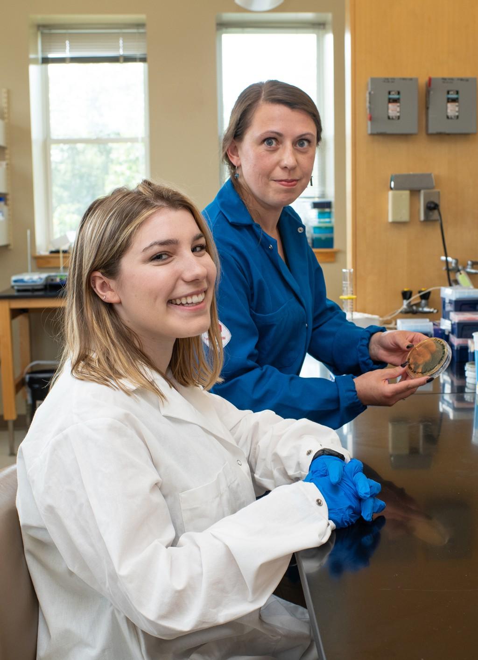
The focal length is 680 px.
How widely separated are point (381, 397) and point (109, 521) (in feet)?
2.43

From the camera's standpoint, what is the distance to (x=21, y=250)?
5156mm

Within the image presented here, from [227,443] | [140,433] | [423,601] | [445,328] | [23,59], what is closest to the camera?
[423,601]

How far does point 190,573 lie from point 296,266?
3.43ft

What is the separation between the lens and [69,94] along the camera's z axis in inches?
208

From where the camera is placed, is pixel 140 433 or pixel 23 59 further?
pixel 23 59

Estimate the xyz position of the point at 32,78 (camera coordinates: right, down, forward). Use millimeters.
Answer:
(-1522, -1856, 5047)

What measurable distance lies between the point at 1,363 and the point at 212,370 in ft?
10.2

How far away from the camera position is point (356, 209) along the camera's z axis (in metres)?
3.04

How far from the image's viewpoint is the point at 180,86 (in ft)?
16.4

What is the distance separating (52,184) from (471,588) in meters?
5.10

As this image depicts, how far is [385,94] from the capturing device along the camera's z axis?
2.94 meters

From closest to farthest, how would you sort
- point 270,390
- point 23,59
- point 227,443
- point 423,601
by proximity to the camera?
point 423,601 < point 227,443 < point 270,390 < point 23,59

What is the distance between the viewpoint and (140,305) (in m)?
1.07

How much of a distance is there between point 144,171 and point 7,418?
232 centimetres

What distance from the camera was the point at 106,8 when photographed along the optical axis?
4.92 meters

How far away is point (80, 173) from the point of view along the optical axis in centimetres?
538

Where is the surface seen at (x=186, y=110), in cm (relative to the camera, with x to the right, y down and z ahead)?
(-39, -161, 504)

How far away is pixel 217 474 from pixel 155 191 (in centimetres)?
47

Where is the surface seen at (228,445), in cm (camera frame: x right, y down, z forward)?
(-2, 20, 115)

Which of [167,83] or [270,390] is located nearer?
[270,390]

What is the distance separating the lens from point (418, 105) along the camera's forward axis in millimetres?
2969

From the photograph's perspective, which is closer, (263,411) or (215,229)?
(263,411)
